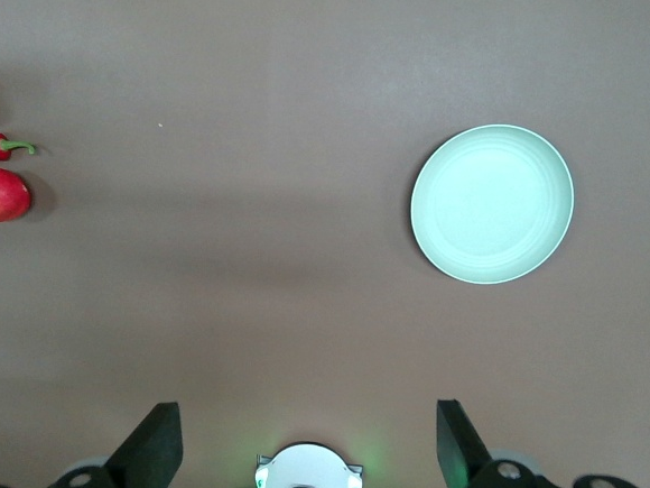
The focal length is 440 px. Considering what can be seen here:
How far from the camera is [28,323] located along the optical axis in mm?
731

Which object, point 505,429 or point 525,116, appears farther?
point 505,429

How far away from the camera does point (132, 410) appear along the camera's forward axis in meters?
0.757

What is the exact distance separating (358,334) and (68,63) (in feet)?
1.895

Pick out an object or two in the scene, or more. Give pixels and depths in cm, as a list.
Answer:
- green plate (492, 205): 61.4 cm

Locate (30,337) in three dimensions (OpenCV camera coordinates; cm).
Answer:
(-49.5, 15.7, 73.6)

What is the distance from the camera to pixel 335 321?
68.4 centimetres

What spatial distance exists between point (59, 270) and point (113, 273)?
0.089 m

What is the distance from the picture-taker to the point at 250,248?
2.184ft

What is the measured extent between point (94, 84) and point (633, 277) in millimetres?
834

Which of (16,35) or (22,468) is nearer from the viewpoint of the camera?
(16,35)

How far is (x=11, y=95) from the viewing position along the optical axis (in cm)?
63.8

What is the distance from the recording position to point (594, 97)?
570 millimetres

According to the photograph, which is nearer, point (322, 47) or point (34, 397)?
point (322, 47)

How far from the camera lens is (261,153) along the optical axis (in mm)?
628

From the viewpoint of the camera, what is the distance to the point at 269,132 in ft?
2.035

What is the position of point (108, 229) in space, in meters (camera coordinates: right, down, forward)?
(-0.335, -0.022, 0.677)

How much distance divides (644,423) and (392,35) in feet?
2.373
